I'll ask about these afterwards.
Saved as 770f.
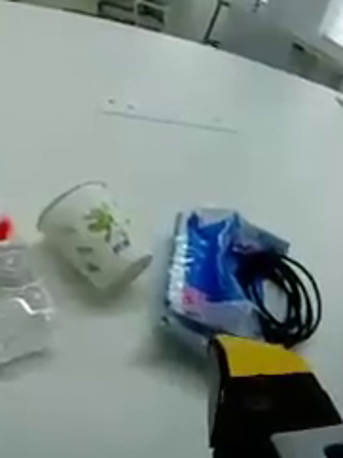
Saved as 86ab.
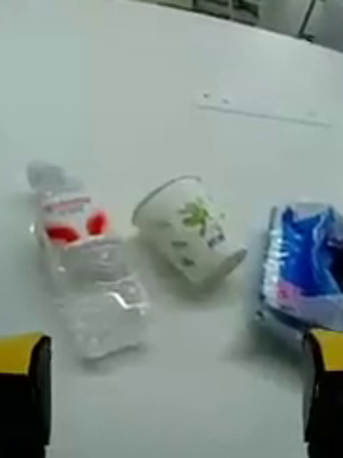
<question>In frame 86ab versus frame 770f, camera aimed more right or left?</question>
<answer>left</answer>
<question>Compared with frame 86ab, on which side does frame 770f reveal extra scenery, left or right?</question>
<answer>right</answer>
